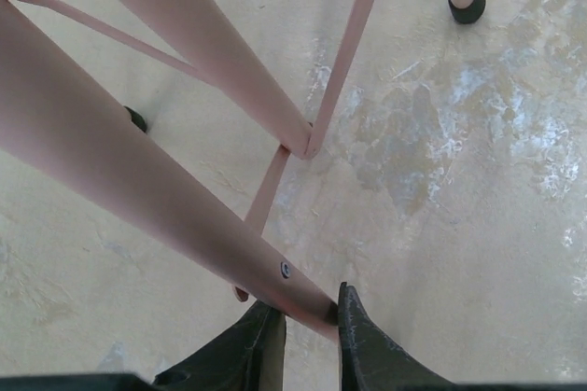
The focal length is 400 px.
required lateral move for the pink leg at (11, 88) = Left.
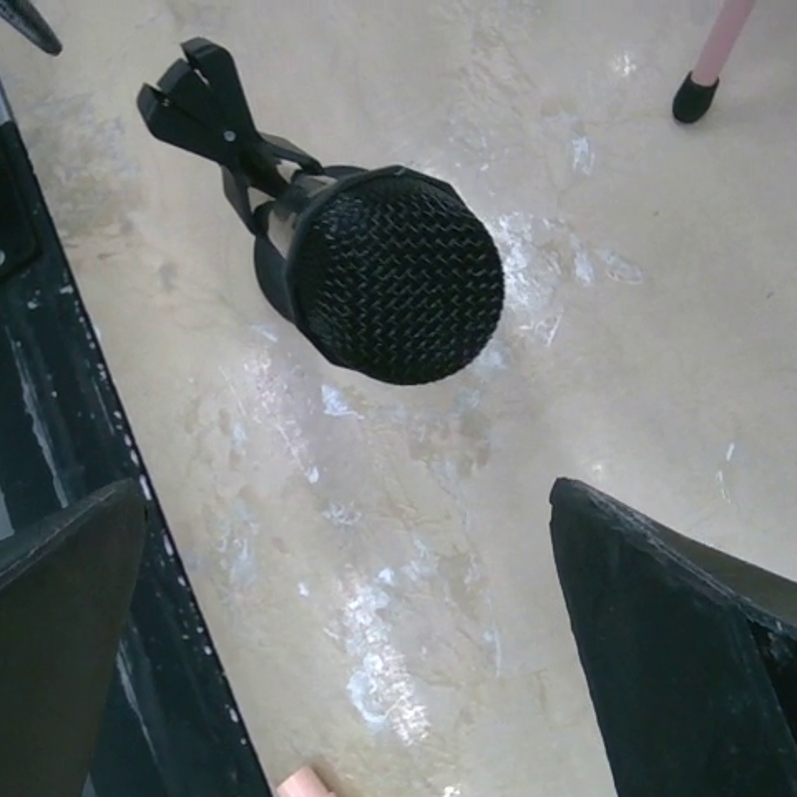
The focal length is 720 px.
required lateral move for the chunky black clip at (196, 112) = Left.
